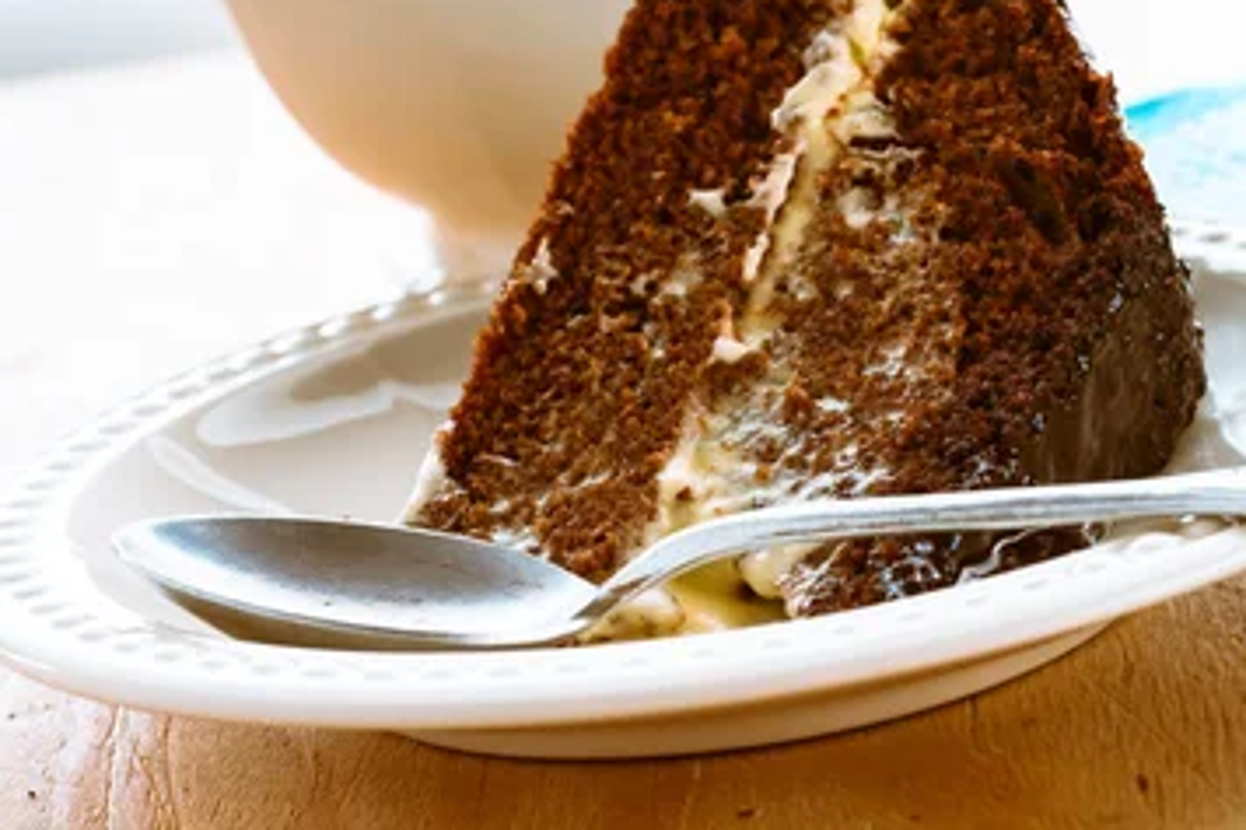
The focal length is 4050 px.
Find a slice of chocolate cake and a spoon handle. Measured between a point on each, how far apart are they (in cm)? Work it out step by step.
Slice of chocolate cake: pixel (824, 260), depth ≈ 39.2 cm
Spoon handle: pixel (1156, 502), depth ≈ 34.8 cm
Difference across the image ≈ 3.6 cm
Depth difference = 39.2 - 34.8 = 4.4 cm
Total distance = √(difference across the image² + depth difference²) = √(3.6² + 4.4²) = 5.7 cm
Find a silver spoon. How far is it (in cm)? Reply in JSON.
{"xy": [565, 607], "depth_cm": 36.2}
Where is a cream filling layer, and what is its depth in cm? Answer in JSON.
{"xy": [771, 257], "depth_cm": 39.5}
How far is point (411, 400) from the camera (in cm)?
42.2
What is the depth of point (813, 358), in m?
0.387
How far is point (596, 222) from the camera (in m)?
0.400
